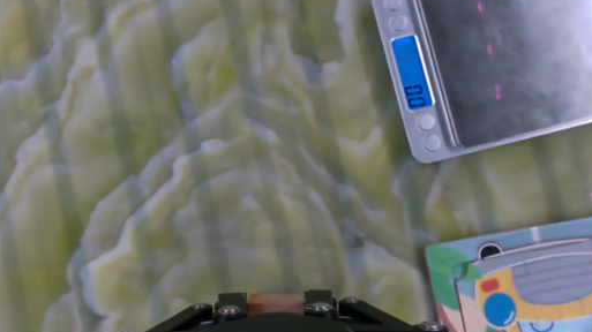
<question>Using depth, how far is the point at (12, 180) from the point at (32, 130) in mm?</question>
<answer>32</answer>
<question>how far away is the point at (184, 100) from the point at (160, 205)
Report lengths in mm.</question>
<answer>65</answer>
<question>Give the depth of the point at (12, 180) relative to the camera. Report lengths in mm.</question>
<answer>309</answer>
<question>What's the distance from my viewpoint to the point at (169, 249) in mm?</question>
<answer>307</answer>
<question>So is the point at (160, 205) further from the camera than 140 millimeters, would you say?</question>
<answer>yes</answer>
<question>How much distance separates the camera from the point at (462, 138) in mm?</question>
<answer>302</answer>
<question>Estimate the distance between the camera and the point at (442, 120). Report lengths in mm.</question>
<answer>304</answer>
